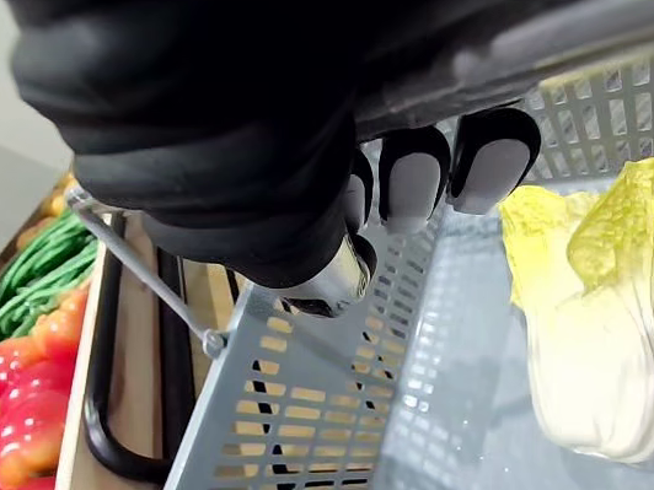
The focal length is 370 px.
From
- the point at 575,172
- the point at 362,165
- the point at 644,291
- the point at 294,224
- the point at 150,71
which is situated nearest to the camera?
the point at 150,71

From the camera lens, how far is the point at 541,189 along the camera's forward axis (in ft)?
0.880

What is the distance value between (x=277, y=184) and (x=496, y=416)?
0.287m

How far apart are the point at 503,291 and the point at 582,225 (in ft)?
0.292

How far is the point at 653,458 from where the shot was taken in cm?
20.7

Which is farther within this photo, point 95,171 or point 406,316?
point 406,316

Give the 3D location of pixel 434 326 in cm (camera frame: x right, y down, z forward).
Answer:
(9.8, 7.3, 33.0)

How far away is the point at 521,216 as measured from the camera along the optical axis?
0.891ft

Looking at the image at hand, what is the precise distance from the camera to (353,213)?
10.5 cm

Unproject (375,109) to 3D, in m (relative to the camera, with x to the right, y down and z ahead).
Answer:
(0.009, -0.025, 0.071)

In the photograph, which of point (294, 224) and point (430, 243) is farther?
point (430, 243)

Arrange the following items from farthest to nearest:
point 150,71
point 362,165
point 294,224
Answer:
point 362,165 > point 294,224 > point 150,71

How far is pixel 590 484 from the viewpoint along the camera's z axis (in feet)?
0.726

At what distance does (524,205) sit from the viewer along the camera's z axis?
272mm

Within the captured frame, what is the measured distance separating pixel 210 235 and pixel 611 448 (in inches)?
9.77

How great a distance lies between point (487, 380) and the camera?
0.285 meters

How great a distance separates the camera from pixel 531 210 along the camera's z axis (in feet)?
0.877

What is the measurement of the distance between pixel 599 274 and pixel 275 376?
0.213 meters

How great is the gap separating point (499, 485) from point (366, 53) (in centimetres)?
30.2

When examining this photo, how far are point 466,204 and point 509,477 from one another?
0.241 metres

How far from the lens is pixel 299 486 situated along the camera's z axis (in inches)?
10.09

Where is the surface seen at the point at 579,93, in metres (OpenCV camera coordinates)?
(0.161, -0.097, 0.239)

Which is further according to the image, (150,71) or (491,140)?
(491,140)
